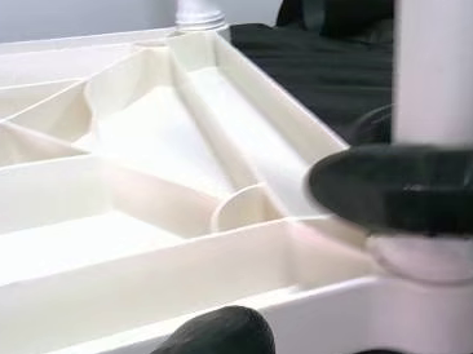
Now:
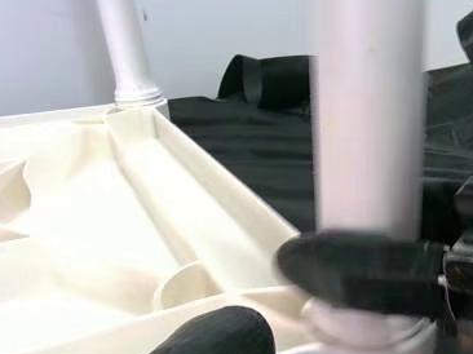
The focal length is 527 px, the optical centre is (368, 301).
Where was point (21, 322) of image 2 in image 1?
[81, 239]
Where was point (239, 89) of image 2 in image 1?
[299, 16]
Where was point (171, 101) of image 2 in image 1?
[232, 26]
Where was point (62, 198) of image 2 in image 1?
[122, 119]
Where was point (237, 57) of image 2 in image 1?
out of view
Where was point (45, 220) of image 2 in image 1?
[106, 140]
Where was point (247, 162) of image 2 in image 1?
[309, 89]
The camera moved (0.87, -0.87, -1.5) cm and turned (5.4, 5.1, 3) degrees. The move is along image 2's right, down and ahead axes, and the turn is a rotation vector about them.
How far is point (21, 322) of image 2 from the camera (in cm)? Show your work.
Match in image 1: (81, 239)
Lens distortion: too large to triangulate
Depth by eye: about 23.8 cm
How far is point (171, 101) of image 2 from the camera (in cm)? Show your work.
Match in image 1: (232, 26)
Lens distortion: small
With the camera's turn undone = (232, 26) rotated by (-5.4, -5.1, -3) degrees = (175, 88)
Shift in y = 88 - 101 = -13 px
Pixels from centre = 88 - 301 = -213 px
Depth = (focal length * move down - pixels from centre * move ahead) / shift = (527 * (-0.87) - (-213) * (-1.5)) / (-13) = (-458.49 - 319.5) / (-13) = -777.99 / (-13) = 59.8 cm
